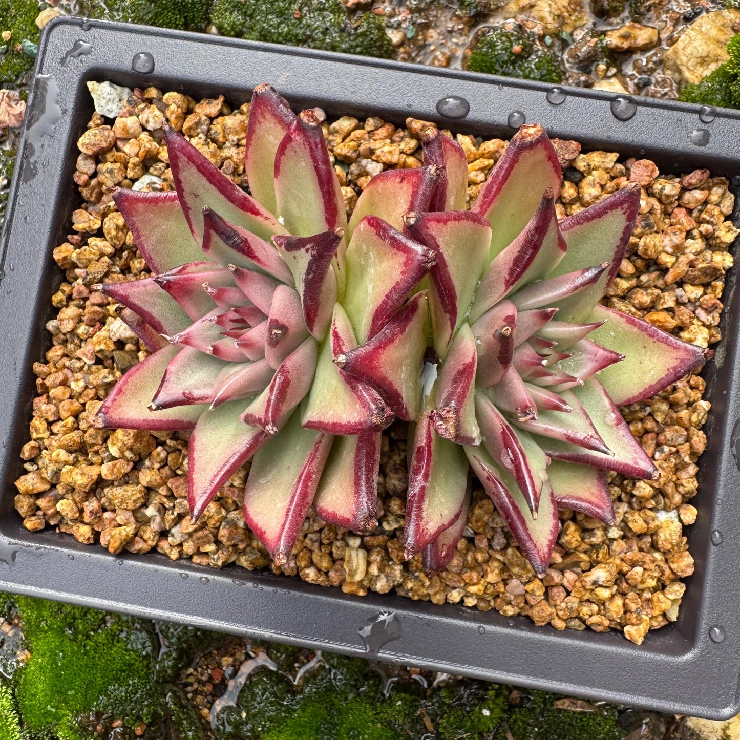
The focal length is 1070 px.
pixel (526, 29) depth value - 218 millimetres
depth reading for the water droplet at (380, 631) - 193 millimetres
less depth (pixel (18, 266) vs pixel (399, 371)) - pixel (399, 371)
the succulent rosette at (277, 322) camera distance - 164 millimetres
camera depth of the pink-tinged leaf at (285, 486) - 177 millimetres
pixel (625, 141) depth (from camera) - 196 millimetres
